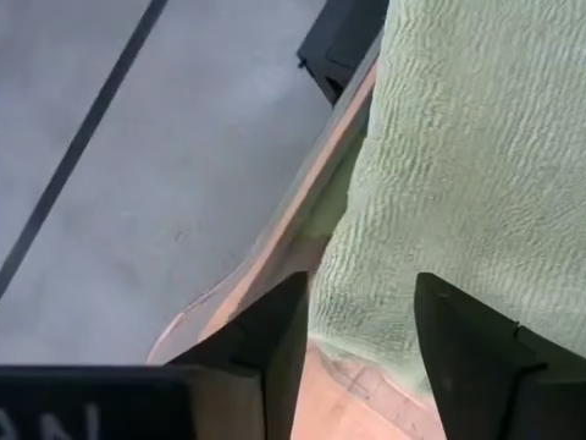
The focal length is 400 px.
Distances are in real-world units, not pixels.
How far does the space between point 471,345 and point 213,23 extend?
4.970ft

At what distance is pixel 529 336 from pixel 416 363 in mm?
69

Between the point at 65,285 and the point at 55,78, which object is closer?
the point at 65,285

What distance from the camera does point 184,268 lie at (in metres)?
1.280

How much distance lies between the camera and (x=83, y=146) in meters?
1.547

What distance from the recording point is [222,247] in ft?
4.048

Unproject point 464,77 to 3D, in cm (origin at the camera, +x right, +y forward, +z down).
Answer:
(4.9, 10.9, -4.1)

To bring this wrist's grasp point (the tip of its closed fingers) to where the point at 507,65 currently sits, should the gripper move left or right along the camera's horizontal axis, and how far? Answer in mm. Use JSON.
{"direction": "right", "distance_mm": 39}

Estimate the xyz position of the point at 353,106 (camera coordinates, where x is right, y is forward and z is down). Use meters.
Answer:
(0.030, 0.192, -0.055)

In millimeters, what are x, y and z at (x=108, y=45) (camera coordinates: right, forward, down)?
(-702, 1575, -665)

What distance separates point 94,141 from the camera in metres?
1.517

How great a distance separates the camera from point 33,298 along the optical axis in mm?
1534

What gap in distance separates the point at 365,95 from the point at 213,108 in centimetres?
121.9

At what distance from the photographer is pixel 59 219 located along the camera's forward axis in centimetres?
153.8

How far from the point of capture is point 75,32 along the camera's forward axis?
65.32 inches

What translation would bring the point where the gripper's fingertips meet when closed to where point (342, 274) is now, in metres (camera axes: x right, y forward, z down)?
(-0.004, 0.019, -0.002)

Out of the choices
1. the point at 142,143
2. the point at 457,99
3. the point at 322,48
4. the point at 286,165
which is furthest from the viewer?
the point at 142,143

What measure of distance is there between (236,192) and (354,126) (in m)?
1.074

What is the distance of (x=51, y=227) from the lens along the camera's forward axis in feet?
5.075

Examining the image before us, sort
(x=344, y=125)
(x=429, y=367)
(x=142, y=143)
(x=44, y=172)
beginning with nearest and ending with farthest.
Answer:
(x=429, y=367), (x=344, y=125), (x=142, y=143), (x=44, y=172)

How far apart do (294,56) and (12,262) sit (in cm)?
131.7

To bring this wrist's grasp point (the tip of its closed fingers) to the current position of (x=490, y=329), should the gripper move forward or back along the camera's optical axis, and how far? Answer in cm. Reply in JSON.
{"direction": "back", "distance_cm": 3.9}

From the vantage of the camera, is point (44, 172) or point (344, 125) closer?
point (344, 125)

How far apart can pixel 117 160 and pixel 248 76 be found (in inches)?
22.26

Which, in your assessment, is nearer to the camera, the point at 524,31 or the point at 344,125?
the point at 524,31

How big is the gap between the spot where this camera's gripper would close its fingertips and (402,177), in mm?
36

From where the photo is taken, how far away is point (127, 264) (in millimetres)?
1379
